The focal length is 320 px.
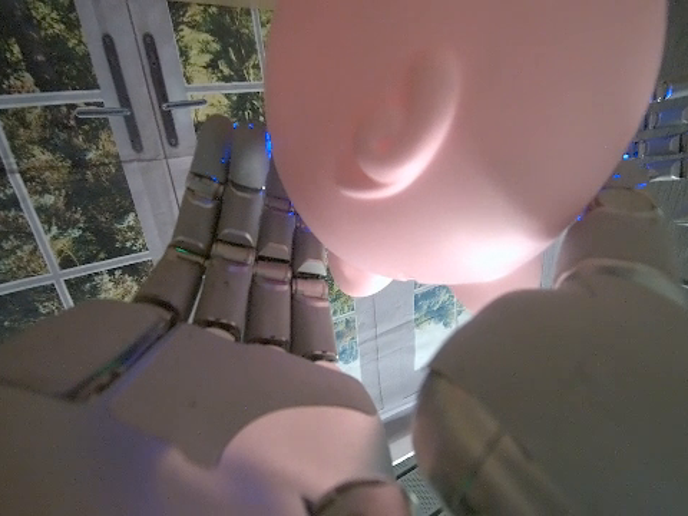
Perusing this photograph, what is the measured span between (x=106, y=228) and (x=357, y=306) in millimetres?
444

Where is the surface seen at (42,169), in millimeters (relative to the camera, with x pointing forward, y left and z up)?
(373, 372, 100)

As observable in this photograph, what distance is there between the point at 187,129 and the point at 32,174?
19.0 cm

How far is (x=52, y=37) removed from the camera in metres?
0.35

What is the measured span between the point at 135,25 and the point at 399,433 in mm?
862

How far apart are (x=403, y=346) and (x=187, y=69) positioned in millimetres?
633

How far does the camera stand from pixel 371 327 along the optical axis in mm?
689

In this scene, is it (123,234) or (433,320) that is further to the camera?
(433,320)

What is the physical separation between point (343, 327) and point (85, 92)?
0.53 m

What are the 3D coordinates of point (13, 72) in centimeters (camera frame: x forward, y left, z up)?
(34.3, 37.2, 19.3)

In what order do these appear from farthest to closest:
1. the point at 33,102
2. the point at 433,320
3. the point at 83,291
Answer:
the point at 433,320 > the point at 83,291 > the point at 33,102

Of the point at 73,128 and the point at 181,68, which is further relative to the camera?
the point at 181,68

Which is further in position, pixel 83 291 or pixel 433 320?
pixel 433 320

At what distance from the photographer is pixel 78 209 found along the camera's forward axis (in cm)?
40.2

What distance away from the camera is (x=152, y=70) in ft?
1.34

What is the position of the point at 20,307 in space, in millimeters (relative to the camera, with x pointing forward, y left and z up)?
(394, 429, -61)

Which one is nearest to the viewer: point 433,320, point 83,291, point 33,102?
point 33,102

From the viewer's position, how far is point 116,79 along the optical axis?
391 millimetres

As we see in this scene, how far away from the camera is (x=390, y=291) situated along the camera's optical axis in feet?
2.26

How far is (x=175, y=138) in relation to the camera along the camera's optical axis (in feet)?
1.43

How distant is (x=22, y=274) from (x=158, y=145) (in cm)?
23.4

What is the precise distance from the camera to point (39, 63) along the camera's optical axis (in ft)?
1.15

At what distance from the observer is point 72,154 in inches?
15.14
